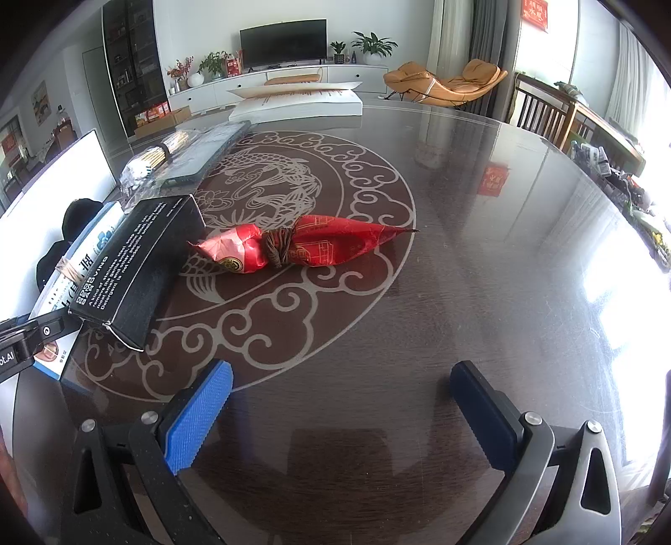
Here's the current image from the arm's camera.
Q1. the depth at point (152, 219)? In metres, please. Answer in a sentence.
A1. Point (152, 219) sits about 0.138 m away.

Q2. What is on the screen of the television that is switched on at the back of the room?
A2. Nothing; the television's screen is dark.

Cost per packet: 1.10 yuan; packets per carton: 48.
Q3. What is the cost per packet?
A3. Each packet costs 1.10 yuan.

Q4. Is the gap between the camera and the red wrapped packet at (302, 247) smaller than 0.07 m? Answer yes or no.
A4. No

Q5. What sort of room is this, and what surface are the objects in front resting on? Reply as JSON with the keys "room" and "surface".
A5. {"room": "living and dining area of a home", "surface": "shiny dark brown table with a decorative circular pattern"}

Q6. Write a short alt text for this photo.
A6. A robot gripper reaches over a glossy brown table holding a twisted red packet and several boxes, with a living room behind.

